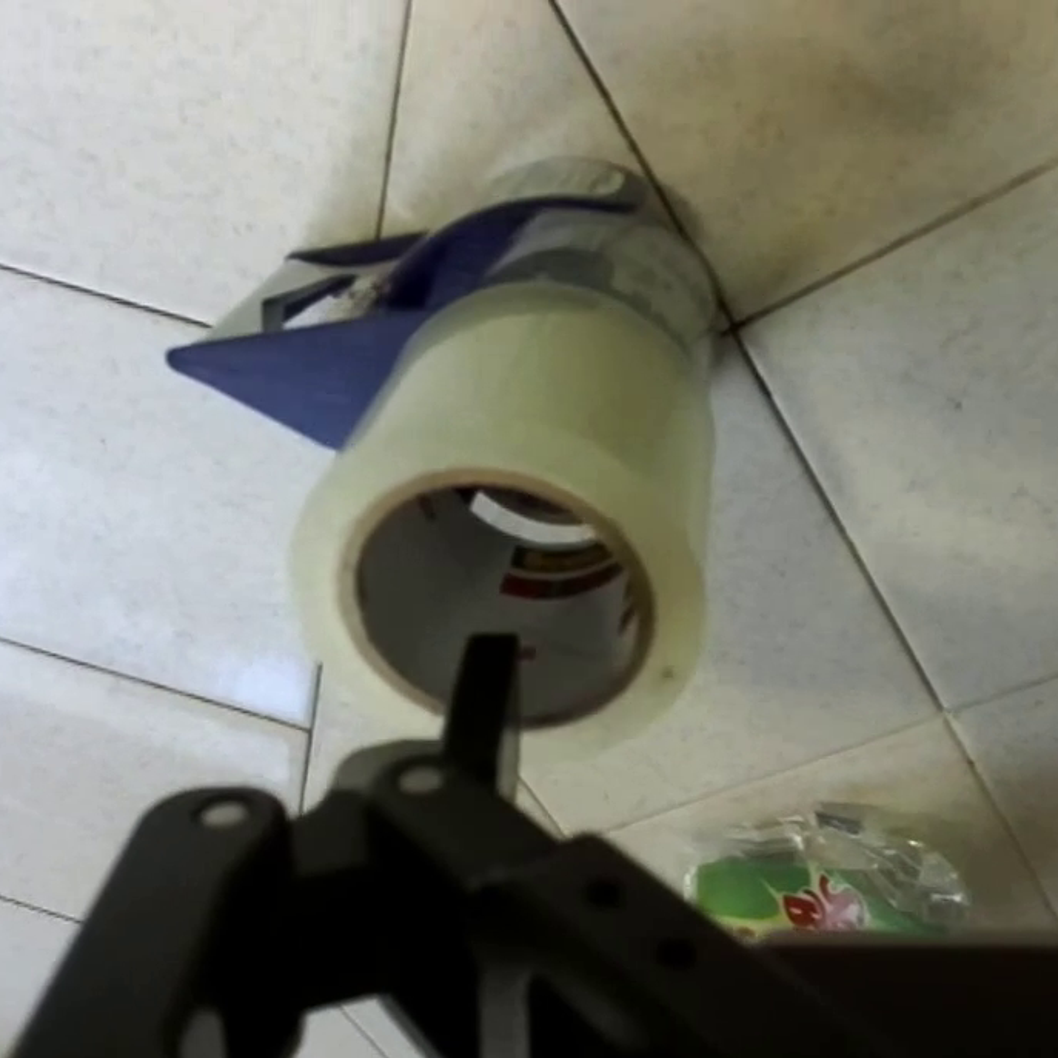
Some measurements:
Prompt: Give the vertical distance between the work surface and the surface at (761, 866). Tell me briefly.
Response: It's 1.5 centimeters up.

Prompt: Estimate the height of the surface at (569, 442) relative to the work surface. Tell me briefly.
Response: Its height is 9.9 centimeters.

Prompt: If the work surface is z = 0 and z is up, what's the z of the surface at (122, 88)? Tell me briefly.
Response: It's 0.0 centimeters up.

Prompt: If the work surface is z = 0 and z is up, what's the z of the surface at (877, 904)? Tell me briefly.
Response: Its height is 2.4 centimeters.

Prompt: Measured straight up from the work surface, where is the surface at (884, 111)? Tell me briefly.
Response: Its height is 0.0 centimeters.

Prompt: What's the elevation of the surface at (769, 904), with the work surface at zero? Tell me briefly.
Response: Its height is 1.8 centimeters.

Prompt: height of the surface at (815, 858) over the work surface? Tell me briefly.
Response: Its height is 1.7 centimeters.

